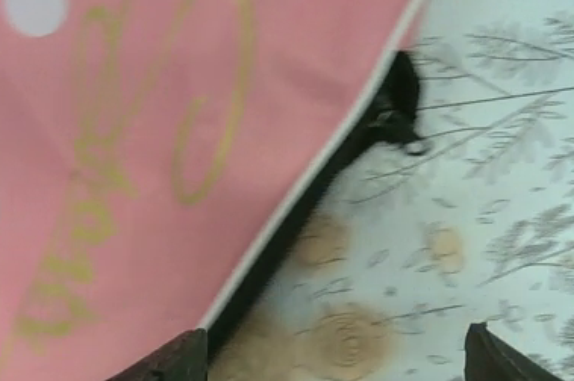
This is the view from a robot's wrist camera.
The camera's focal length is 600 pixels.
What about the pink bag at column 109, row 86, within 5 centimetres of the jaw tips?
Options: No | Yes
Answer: No
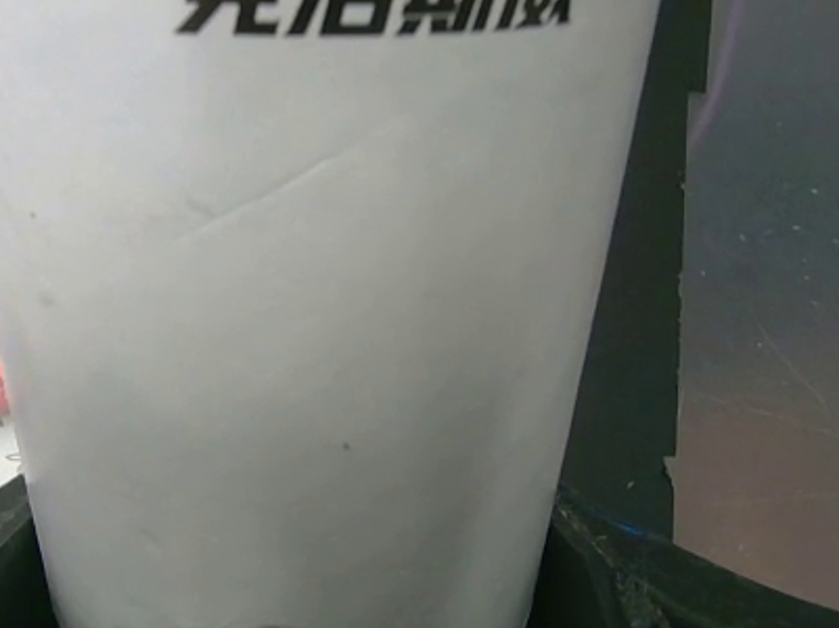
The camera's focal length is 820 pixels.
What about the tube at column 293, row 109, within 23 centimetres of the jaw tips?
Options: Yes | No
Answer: Yes
